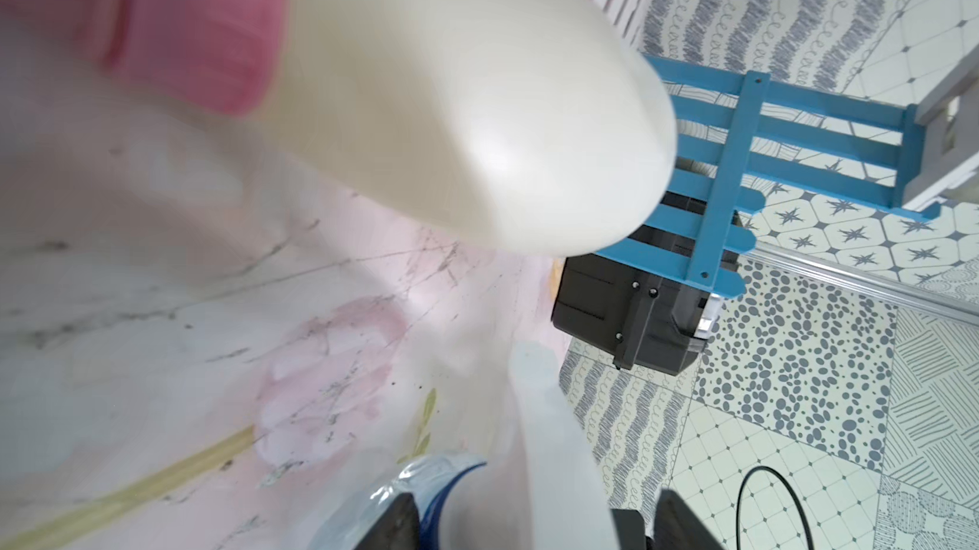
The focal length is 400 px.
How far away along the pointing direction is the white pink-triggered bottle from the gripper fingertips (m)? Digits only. 0.017
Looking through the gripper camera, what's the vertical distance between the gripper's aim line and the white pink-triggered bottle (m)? 0.089 up
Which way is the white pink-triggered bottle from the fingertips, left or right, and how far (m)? 0.020 left
